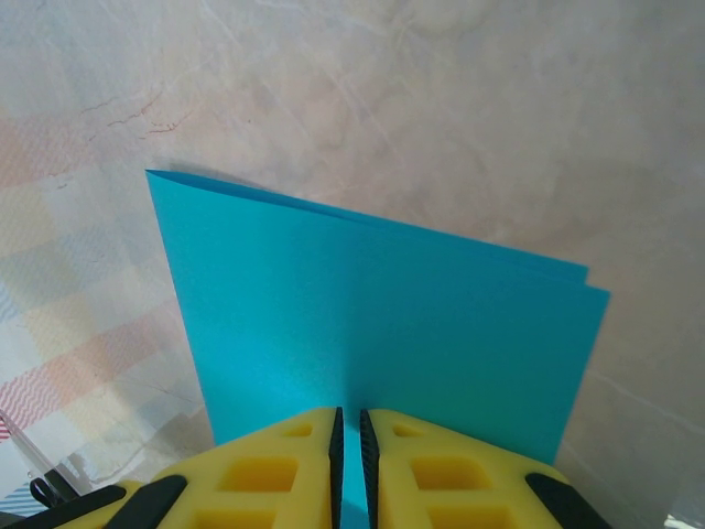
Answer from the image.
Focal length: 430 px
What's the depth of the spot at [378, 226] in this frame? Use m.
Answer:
I'd estimate 0.07 m.
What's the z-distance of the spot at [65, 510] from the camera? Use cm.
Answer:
Its depth is about 13 cm.
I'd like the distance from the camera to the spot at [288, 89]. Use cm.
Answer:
7 cm from the camera.
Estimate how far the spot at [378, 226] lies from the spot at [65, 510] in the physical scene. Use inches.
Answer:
Best guess: 6 in.
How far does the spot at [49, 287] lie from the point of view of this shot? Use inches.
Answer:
Its depth is about 8 in.
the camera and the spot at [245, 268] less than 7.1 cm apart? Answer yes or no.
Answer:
no
